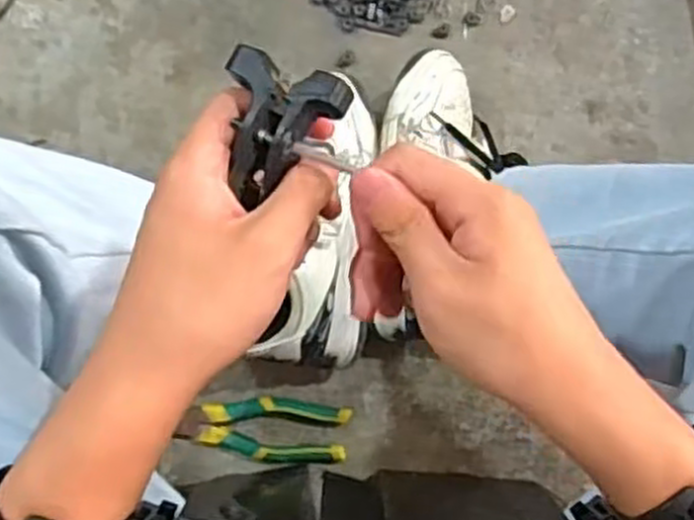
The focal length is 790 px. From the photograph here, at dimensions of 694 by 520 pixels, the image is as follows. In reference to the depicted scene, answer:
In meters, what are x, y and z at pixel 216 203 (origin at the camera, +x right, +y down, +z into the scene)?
(-0.046, -0.022, 0.302)

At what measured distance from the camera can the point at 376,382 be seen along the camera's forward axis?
2.655 feet

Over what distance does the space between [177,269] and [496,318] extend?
0.116 metres

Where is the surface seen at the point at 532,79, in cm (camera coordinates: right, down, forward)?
(19.8, -19.1, 80.3)

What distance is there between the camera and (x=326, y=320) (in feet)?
2.342

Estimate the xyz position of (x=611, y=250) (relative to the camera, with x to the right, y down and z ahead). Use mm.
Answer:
(179, -7, 508)

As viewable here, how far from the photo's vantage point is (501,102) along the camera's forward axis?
2.619 feet

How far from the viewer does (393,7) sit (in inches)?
31.24

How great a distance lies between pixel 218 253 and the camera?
11.55 inches

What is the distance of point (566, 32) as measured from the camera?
80.4 cm

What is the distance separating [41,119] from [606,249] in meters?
0.576

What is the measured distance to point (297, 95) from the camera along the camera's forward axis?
30.9 centimetres

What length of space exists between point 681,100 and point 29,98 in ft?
2.184

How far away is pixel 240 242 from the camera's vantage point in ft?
0.970

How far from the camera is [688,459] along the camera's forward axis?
29.4 cm

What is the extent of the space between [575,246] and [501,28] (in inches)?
13.83
